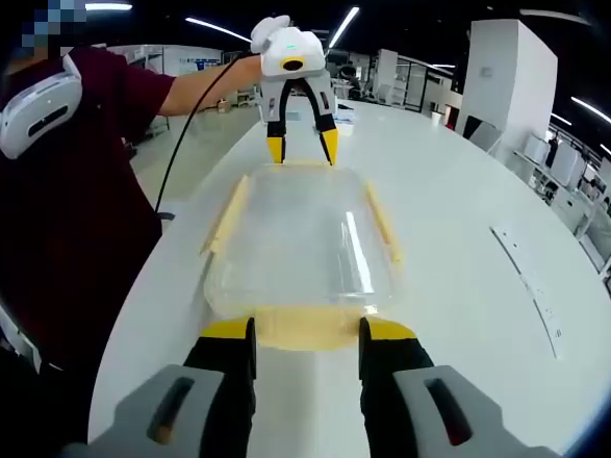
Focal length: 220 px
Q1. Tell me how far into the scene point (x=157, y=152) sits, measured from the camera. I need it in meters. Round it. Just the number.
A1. 2.83

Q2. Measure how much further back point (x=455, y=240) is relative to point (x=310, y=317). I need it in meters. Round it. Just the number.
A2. 0.18

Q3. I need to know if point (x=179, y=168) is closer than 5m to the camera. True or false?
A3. true

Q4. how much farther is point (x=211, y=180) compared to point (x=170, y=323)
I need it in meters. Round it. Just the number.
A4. 0.23

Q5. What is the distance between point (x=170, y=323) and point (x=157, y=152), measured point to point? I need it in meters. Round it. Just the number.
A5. 3.74

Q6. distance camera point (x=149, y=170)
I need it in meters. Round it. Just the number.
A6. 2.32

